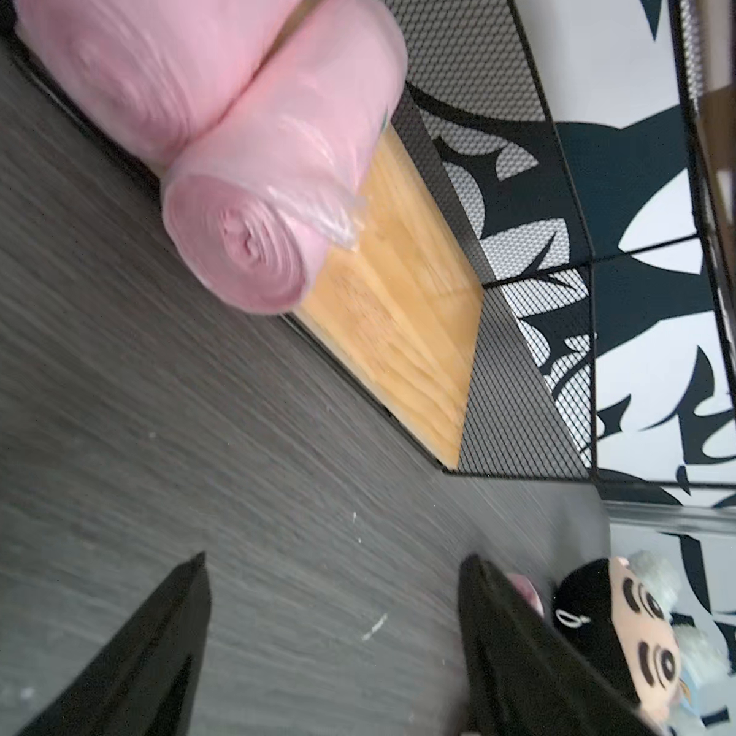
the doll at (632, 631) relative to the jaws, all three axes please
right by 28.5 centimetres / down by 30.1 centimetres / forward by 17.0 centimetres
